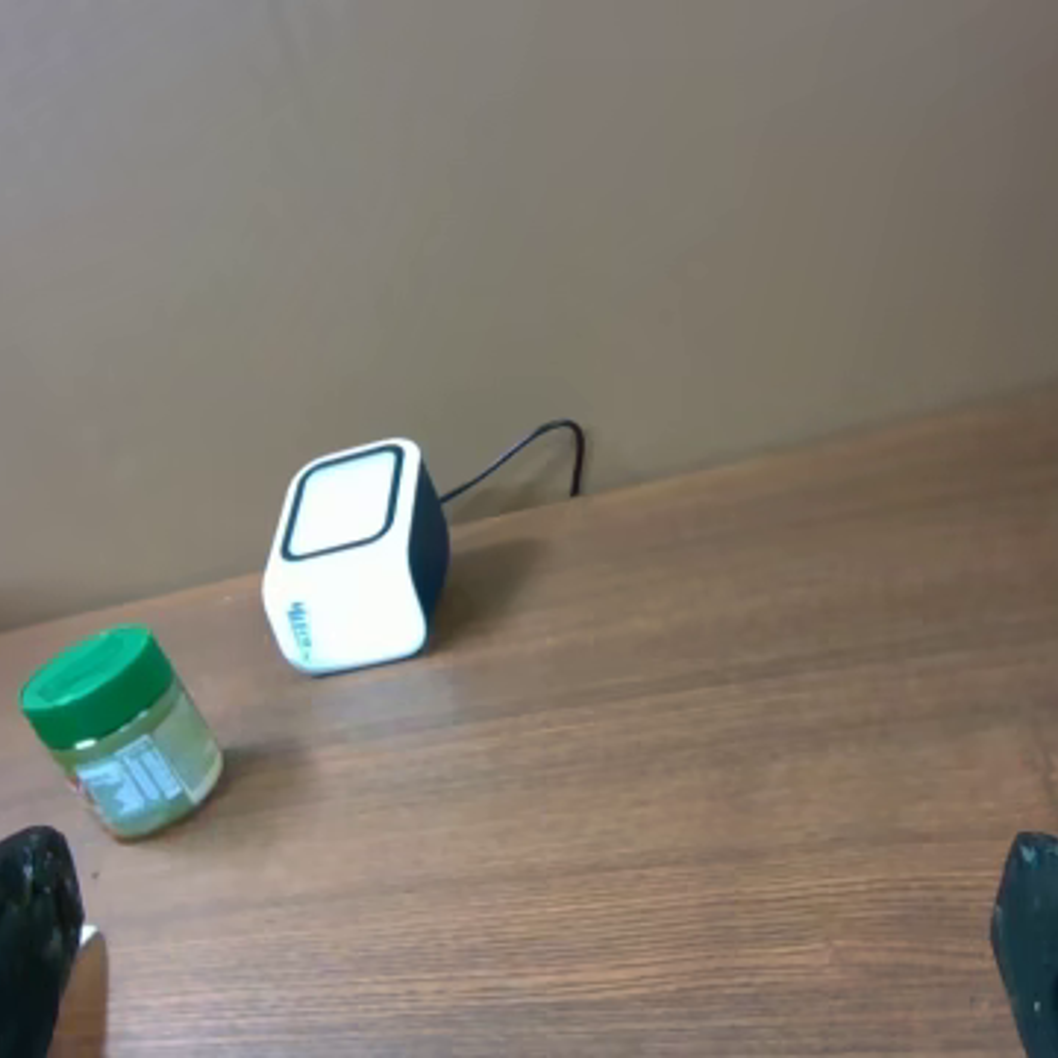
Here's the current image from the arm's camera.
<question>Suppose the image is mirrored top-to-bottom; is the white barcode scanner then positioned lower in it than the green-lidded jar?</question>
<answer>Yes.</answer>
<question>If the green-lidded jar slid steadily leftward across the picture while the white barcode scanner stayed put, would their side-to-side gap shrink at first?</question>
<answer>No.</answer>
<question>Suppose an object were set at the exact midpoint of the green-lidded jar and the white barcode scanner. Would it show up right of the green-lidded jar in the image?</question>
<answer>Yes.</answer>
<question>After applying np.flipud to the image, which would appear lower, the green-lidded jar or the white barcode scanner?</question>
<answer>The white barcode scanner.</answer>
